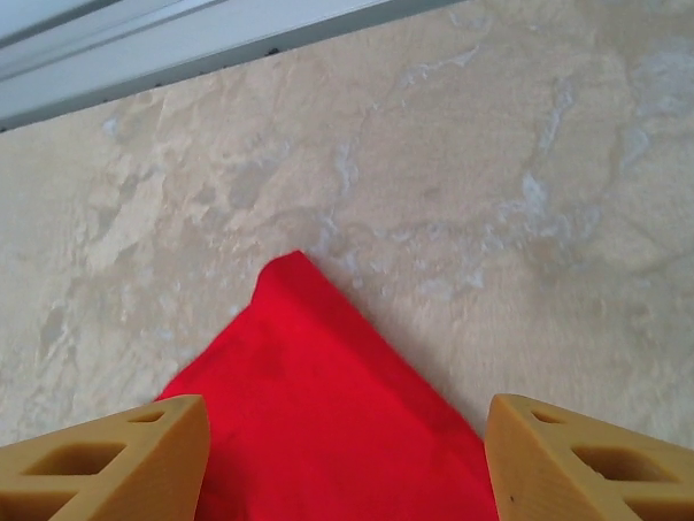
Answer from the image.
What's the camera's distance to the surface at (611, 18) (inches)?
4.5 in
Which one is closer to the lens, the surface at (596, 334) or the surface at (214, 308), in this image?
the surface at (596, 334)
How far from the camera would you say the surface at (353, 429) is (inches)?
5.2 in
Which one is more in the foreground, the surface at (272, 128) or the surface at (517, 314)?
the surface at (517, 314)
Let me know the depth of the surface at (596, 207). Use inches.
4.5 in
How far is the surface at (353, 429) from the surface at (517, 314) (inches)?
2.2 in
